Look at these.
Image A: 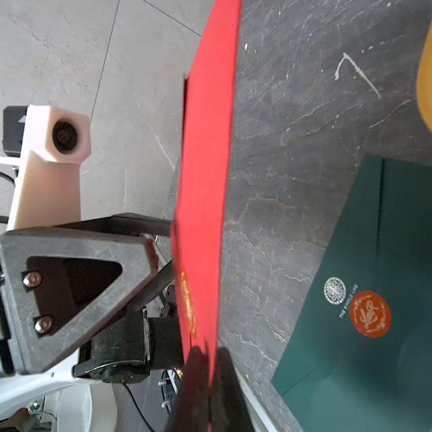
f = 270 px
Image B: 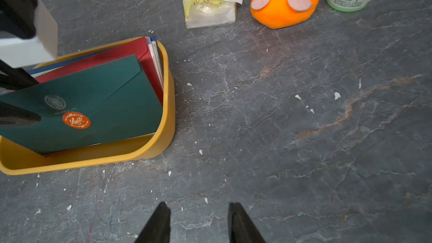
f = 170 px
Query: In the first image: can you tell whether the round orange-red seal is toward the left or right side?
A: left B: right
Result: B
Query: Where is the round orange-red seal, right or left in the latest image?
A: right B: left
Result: B
